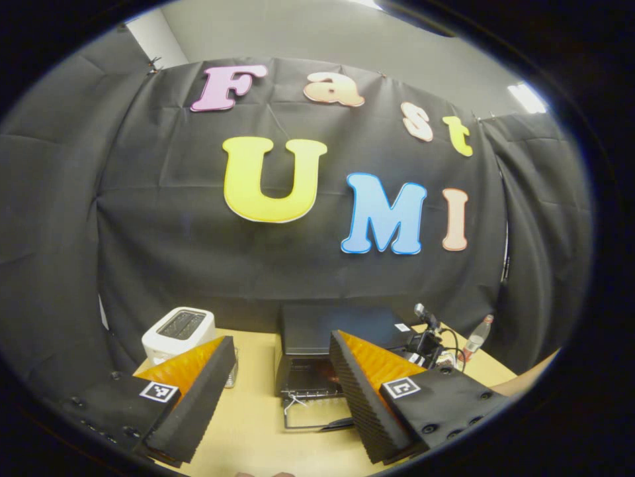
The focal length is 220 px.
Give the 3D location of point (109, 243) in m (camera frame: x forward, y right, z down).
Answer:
(0.510, -0.777, 0.016)

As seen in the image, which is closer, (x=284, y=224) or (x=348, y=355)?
(x=348, y=355)

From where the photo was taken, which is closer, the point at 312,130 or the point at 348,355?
the point at 348,355

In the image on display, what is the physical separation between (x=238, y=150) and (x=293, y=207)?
0.925ft

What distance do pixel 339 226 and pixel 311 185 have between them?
0.595 ft

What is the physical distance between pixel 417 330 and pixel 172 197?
1.133 metres

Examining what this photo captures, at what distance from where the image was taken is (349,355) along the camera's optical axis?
0.352 ft

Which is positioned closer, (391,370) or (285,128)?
(391,370)

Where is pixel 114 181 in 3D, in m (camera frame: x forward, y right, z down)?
(0.488, -0.744, -0.262)

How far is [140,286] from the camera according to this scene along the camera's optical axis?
0.571m

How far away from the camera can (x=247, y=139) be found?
601 mm

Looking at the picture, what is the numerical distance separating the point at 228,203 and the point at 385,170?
0.584 m

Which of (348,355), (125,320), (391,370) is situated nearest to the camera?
(391,370)

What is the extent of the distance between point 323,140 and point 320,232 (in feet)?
1.214

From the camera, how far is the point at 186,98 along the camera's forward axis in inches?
20.41

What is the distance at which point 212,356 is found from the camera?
0.318 ft

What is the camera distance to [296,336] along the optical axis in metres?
0.421

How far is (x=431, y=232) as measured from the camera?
81.3cm

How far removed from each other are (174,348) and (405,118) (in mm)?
1174

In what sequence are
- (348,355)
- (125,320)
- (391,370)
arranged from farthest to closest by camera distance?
1. (125,320)
2. (348,355)
3. (391,370)

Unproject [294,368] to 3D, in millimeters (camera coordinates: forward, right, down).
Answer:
(458, -42, 387)

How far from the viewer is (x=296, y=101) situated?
623 mm

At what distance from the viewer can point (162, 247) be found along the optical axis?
1.904 ft
